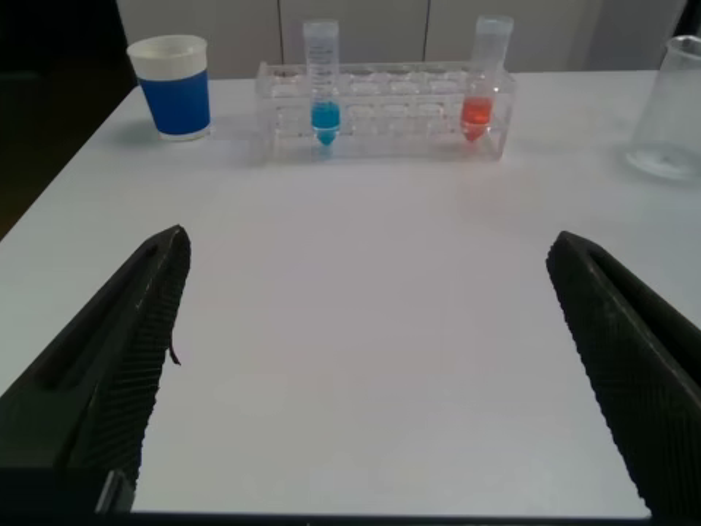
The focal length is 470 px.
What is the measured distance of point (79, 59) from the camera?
118.41 inches

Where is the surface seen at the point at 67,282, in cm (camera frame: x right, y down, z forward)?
(-20.5, 1.4, 33.0)

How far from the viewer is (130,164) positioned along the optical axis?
46.0cm

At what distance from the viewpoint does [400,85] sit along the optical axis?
1.456 ft

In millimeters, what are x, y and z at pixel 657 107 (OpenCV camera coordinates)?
(273, -138, 431)

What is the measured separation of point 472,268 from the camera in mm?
349

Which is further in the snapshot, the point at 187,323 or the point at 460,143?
the point at 460,143

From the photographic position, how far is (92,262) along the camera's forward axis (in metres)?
0.347

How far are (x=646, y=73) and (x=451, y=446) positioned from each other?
24.98 inches

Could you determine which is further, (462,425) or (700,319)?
(700,319)

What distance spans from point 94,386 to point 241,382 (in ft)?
0.674

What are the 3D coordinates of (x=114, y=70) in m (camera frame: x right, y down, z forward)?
(-1.479, -1.205, 2.859)

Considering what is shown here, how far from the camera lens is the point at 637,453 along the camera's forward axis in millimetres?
84

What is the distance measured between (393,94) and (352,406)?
295mm

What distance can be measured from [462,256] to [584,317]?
257 millimetres

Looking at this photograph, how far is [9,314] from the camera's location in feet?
1.000

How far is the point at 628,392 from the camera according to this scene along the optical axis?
3.43 inches

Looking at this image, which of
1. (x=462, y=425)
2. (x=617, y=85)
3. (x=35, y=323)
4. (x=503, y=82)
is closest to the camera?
(x=462, y=425)

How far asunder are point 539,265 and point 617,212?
0.358ft

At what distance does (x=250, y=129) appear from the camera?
52.3cm

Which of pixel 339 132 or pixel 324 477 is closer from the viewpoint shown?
pixel 324 477

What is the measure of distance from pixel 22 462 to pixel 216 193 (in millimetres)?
379

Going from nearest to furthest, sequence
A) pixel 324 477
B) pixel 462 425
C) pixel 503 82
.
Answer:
pixel 324 477
pixel 462 425
pixel 503 82
